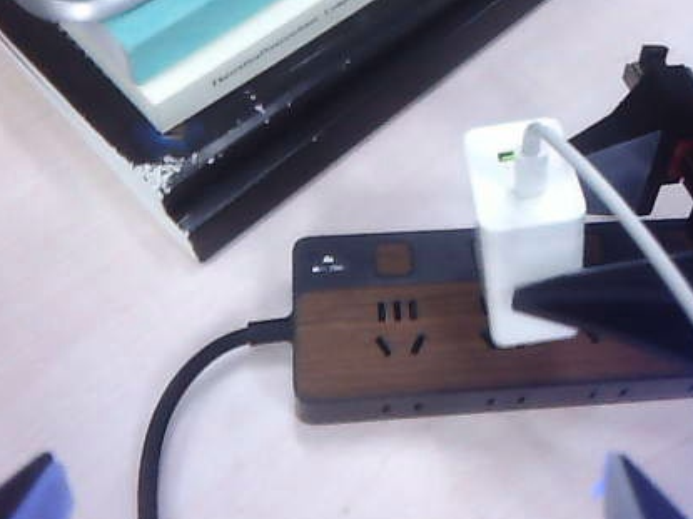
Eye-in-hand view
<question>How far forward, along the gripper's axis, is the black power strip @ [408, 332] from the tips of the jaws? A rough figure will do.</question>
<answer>17 centimeters</answer>
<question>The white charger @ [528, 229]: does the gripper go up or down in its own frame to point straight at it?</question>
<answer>Down</answer>
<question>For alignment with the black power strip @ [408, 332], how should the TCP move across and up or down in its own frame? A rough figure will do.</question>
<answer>Right: 1 centimeter, down: 13 centimeters</answer>
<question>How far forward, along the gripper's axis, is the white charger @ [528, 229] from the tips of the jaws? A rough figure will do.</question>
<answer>12 centimeters</answer>
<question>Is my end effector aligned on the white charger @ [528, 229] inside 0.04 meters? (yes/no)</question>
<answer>No</answer>
